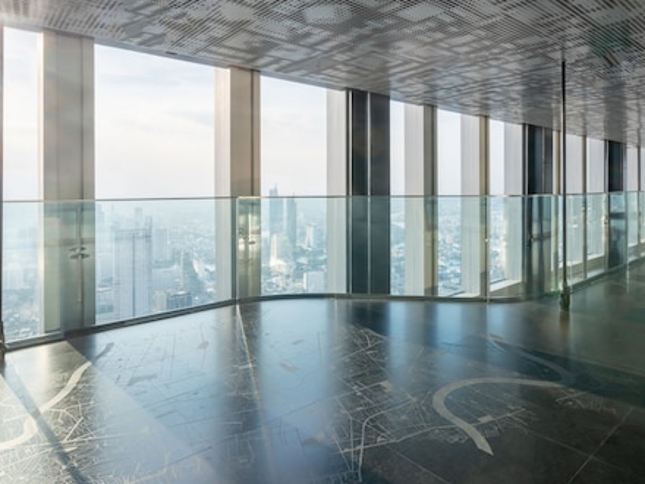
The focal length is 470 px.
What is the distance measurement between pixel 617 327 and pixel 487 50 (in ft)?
10.9

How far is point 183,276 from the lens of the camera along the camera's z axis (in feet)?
18.8

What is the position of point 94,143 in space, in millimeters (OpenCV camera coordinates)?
(-2582, -1135, 5514)

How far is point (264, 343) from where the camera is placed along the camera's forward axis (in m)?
4.49

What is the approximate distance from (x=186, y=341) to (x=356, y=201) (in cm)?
316

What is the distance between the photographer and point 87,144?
17.8ft

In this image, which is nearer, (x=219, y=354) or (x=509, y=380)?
(x=509, y=380)

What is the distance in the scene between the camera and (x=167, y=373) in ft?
12.5

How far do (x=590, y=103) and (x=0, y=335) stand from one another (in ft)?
30.0

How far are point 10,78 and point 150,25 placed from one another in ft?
5.75

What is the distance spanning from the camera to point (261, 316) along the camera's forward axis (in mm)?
5520

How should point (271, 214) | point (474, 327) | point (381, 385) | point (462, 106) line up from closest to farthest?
point (381, 385), point (474, 327), point (271, 214), point (462, 106)

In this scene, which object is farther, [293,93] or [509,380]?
[293,93]

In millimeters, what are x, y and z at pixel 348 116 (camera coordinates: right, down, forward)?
(437, -2068, 7650)

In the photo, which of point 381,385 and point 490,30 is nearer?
point 381,385

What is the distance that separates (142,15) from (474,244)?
15.6 ft

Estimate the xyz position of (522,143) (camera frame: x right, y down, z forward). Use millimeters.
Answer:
(4986, -2461, 11263)

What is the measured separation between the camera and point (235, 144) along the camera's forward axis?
21.4 ft

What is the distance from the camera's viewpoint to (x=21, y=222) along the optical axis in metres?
4.74

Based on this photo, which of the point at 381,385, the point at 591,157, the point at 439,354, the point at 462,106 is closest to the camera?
the point at 381,385

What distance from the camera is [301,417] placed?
9.81 feet

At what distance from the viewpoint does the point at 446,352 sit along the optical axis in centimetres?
409

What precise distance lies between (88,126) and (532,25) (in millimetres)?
4840
